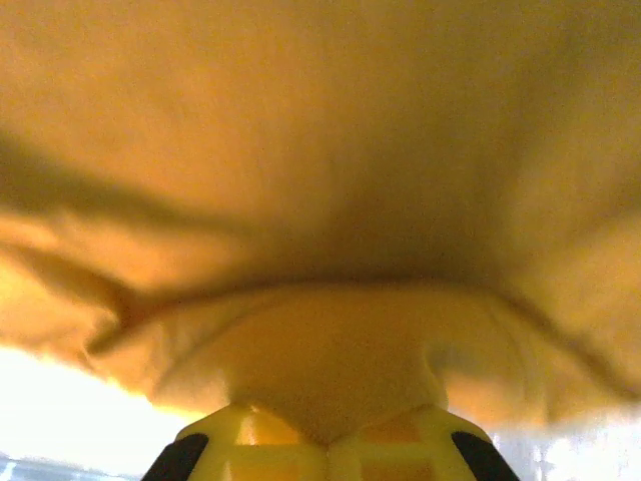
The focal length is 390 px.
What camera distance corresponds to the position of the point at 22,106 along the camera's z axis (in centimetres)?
11.4

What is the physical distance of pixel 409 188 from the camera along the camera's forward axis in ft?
0.38

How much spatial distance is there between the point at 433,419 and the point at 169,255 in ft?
0.35

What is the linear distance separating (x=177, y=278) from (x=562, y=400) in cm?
14.8

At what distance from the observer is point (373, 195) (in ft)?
0.39

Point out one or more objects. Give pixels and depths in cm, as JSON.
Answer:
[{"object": "t-shirt", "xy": [321, 351], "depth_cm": 11.0}]

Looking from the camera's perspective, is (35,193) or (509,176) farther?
(35,193)

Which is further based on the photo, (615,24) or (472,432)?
(615,24)

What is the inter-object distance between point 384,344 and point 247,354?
42 mm

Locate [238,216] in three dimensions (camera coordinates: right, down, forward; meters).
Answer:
(-0.027, -0.009, 0.129)

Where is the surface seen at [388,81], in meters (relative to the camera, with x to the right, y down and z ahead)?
(0.017, -0.041, 0.098)

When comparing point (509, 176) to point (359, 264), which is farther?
point (359, 264)

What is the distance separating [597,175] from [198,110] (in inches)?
4.36

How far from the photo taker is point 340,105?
10.2 centimetres

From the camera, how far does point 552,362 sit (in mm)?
135

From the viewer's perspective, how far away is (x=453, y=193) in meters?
0.11

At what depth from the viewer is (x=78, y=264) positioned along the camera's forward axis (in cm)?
14.5

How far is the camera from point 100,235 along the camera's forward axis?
0.455ft
